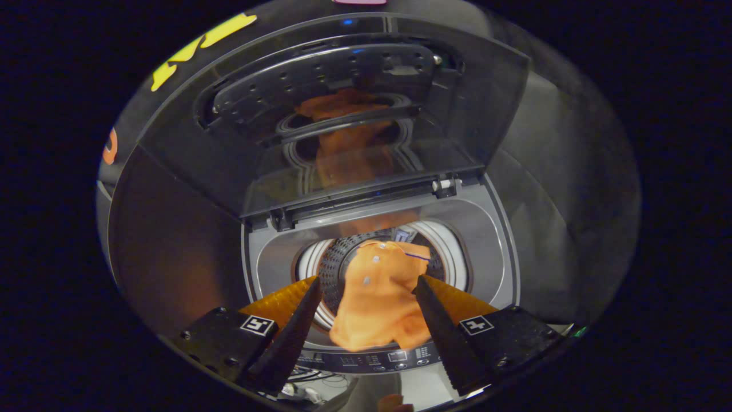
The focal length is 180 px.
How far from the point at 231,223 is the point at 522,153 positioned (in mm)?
739

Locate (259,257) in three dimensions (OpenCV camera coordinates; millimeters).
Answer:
(-175, 87, 241)

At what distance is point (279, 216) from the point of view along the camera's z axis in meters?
0.257

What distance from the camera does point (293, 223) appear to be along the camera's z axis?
261 mm

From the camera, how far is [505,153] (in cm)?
44.0

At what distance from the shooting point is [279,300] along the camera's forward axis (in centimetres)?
9.7

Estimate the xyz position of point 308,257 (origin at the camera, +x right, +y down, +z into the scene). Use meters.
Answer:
(-0.098, 0.085, 0.266)

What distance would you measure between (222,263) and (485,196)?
1.534ft

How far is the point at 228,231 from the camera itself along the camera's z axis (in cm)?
24.2

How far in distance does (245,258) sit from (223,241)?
0.053m

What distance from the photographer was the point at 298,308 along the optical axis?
0.303ft

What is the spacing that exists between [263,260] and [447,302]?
264 millimetres

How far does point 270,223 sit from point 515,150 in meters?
0.657

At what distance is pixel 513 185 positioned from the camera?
1.483 ft

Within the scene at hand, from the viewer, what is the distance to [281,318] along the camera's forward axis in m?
0.076

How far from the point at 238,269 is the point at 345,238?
206 mm

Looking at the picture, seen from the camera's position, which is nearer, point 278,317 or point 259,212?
point 278,317

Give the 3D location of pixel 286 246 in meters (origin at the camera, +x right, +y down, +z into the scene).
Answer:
(-0.134, 0.068, 0.262)

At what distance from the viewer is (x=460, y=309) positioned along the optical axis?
85 millimetres
